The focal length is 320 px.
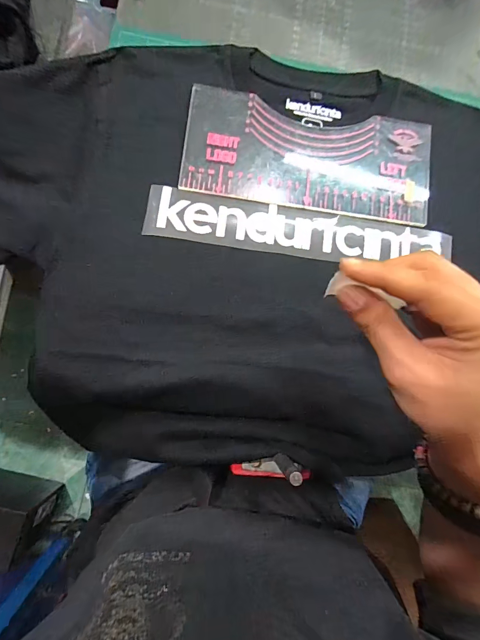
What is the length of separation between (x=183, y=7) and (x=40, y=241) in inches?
11.99

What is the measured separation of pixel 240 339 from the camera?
31.2 cm

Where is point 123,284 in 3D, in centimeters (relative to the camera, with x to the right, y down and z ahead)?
(-11.0, -3.3, 30.4)

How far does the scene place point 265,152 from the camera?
1.087ft

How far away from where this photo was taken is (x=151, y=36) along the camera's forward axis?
0.343m

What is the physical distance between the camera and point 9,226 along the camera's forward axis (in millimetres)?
296

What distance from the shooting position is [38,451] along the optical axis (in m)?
1.129

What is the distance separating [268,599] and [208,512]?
100 mm

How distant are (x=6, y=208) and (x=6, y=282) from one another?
6.8 cm

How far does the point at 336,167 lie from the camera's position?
1.109 feet

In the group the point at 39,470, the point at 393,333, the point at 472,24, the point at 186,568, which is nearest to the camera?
the point at 393,333

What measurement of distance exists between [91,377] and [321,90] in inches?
15.06

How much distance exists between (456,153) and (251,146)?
22.4cm

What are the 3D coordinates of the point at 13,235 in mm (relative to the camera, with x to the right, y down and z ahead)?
(-206, -77, 295)

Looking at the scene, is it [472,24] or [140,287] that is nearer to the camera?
[140,287]

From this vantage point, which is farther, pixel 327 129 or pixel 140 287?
pixel 327 129

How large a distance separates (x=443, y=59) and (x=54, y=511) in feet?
4.683

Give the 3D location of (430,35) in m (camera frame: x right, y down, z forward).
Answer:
(0.226, -0.338, 0.384)

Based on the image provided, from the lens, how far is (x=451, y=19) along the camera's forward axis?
39.2 cm

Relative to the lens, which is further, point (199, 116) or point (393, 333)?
point (199, 116)

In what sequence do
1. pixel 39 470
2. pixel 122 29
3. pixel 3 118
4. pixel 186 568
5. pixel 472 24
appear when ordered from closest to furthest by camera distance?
1. pixel 186 568
2. pixel 3 118
3. pixel 122 29
4. pixel 472 24
5. pixel 39 470

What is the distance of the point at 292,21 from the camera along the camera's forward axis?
36.9cm

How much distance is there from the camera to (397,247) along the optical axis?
334 millimetres
